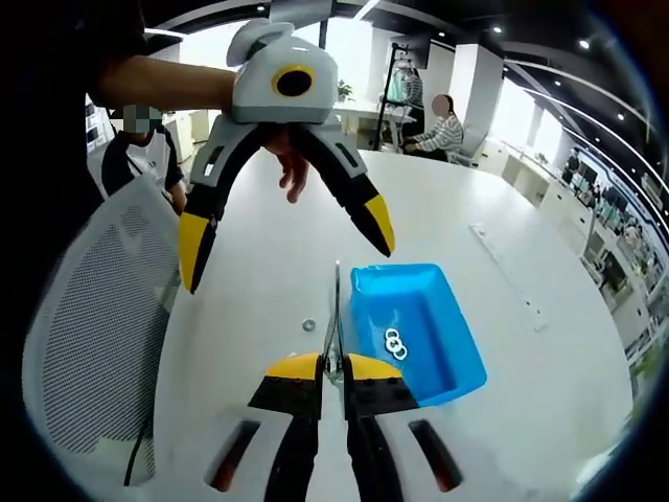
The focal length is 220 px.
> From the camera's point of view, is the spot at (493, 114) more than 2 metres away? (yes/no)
yes
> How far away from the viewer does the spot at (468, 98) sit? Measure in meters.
2.58 metres
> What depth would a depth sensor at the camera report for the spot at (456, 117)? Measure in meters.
1.52 metres
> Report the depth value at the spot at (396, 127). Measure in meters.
1.99 metres
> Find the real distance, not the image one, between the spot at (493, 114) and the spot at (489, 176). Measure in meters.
3.84 metres
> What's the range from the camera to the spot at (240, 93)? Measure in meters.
0.11 metres
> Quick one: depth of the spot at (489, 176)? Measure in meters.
0.81 metres
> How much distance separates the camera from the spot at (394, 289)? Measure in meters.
0.29 metres
